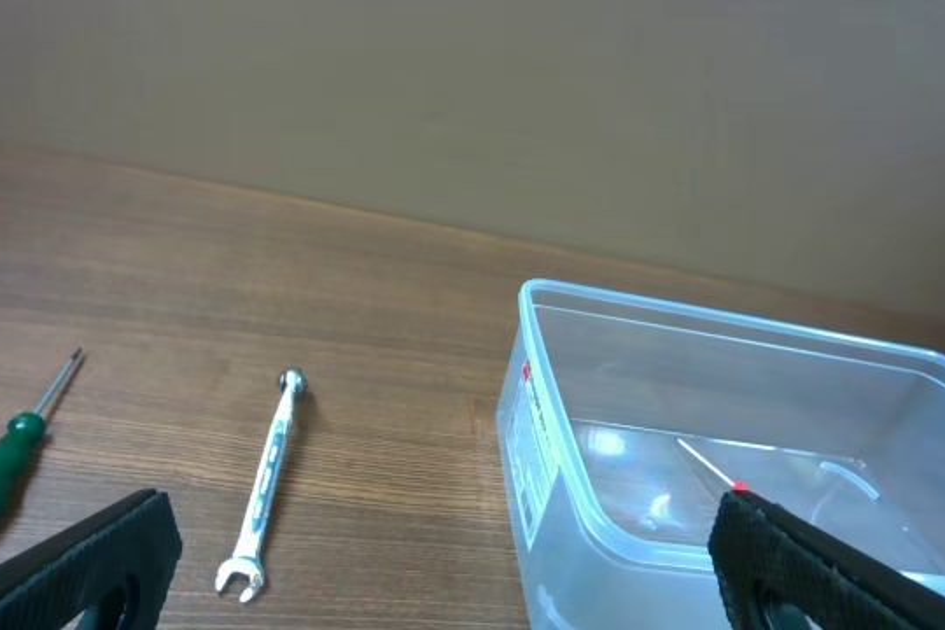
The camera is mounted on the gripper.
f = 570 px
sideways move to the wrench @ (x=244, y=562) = 9 cm to the left
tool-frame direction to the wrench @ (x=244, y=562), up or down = down
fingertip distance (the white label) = 19 cm
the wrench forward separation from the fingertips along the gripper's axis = 10 cm
